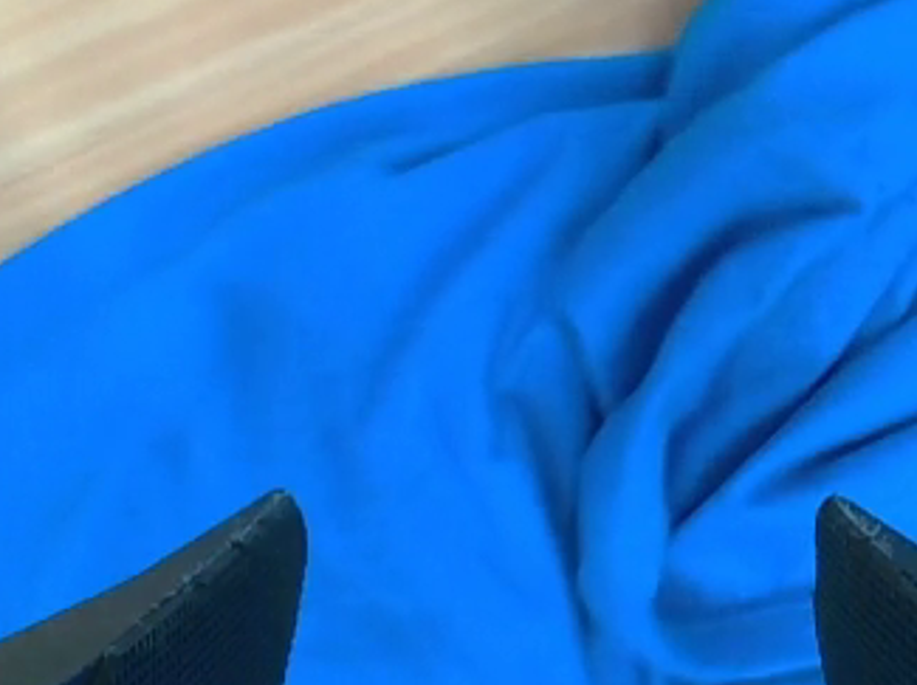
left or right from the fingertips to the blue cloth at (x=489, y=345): Left.
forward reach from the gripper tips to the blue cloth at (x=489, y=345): 0.110 m.
